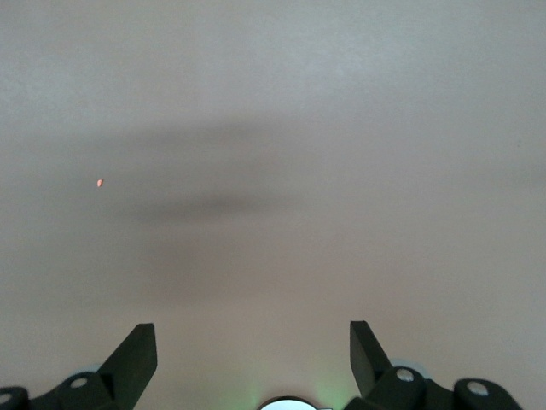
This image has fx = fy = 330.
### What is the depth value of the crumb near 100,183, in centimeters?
52.2

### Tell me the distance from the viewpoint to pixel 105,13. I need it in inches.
17.4

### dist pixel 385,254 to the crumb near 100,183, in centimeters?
48.1

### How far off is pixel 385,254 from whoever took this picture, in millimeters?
559

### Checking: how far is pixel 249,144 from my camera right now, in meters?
0.499

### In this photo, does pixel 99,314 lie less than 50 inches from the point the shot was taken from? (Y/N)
Y.

